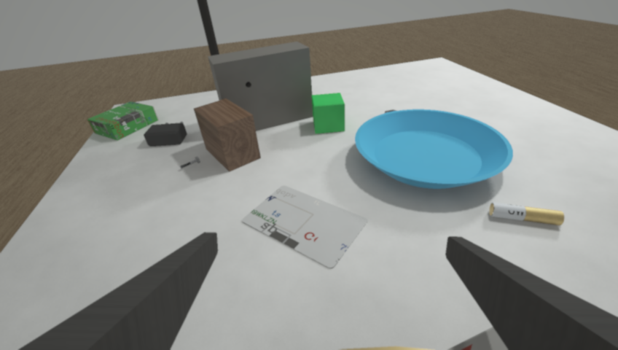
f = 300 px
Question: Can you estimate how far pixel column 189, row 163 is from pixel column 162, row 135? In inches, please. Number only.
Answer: 2.5

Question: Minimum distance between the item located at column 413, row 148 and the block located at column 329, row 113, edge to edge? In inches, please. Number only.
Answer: 1.2

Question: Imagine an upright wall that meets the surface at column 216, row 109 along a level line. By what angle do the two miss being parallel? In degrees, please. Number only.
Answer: 90

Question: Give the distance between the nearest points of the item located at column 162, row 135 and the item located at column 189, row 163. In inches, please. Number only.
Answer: 1.9

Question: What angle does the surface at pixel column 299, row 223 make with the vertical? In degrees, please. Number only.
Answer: 90

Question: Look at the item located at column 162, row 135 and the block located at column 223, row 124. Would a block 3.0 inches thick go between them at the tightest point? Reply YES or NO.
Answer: NO.

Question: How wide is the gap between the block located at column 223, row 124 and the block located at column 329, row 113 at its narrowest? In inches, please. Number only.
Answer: 2.9

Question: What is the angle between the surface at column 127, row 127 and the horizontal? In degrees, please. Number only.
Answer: 90

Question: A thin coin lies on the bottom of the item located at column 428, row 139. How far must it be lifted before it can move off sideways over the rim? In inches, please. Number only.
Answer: 0.7

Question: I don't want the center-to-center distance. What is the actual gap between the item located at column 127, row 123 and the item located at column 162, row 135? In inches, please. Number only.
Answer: 1.5

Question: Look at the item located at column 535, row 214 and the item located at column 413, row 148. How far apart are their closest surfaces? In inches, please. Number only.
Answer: 0.7

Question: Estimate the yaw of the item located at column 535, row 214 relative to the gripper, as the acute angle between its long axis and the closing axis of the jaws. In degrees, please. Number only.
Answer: 16

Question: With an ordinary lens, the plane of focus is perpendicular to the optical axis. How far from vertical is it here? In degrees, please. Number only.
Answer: 36

